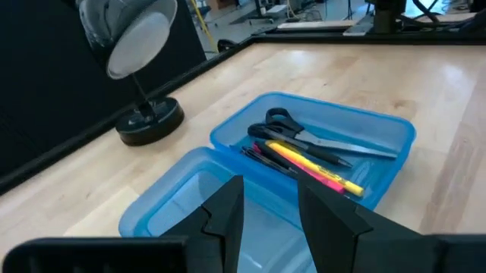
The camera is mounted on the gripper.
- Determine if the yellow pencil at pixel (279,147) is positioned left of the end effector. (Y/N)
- N
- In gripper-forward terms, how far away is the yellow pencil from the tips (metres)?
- 0.190m
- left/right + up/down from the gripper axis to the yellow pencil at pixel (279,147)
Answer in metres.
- 0.032m right, 0.059m down
